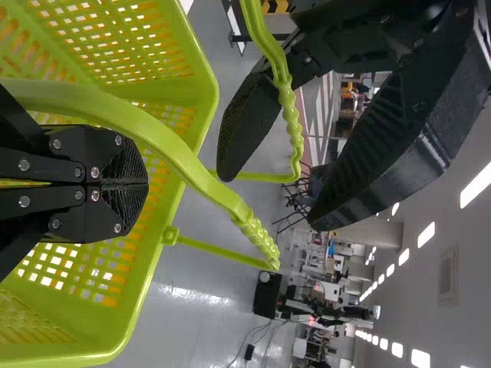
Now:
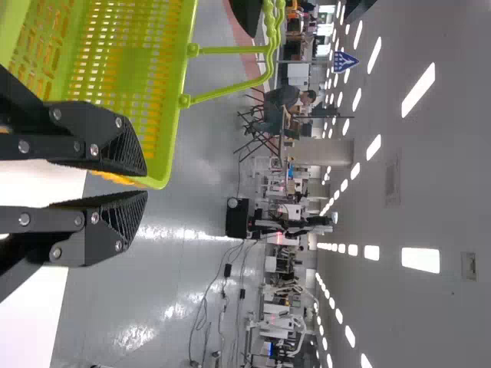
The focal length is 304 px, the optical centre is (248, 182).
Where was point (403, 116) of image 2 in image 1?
[462, 207]
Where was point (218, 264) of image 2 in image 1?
[240, 343]
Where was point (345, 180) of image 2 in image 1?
[392, 265]
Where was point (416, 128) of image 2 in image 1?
[477, 222]
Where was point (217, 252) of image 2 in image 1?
[241, 329]
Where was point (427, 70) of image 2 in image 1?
out of view
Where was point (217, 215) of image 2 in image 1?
[245, 289]
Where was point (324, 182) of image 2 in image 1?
[368, 262]
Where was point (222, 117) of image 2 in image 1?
[264, 187]
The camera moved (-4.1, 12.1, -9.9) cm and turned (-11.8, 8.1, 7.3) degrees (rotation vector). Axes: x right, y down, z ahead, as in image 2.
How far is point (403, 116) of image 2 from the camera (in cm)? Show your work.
Same point in image 1: (462, 207)
Lens distortion: small
Without the rotation = (462, 207) rotated by (11.8, -8.1, -7.3) degrees = (403, 122)
Parallax in y = 122 − 116 = 6 px, too small to triangulate
Depth ≈ 488.5 cm
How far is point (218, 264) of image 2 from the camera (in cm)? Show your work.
Same point in image 1: (240, 343)
Lens distortion: small
Without the rotation = (240, 343) rotated by (11.8, -8.1, -7.3) degrees = (214, 273)
Parallax in y = 273 − 264 = 9 px, too small to triangulate
Depth ≈ 414.8 cm
